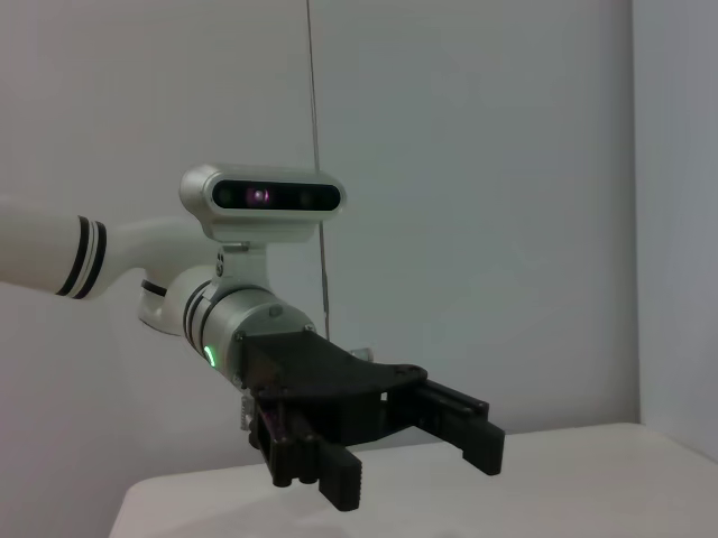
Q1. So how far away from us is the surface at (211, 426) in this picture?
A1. The photo places the surface at (211, 426) at a depth of 0.767 m.

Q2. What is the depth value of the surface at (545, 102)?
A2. Seen from the camera, the surface at (545, 102) lies at a depth of 0.760 m.

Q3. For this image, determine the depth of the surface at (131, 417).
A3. The surface at (131, 417) sits 0.753 m from the camera.

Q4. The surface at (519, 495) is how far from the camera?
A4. The distance from the camera to the surface at (519, 495) comes out to 0.652 m.

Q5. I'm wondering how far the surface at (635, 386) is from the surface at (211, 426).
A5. The vector from the surface at (211, 426) to the surface at (635, 386) has a length of 0.510 m.

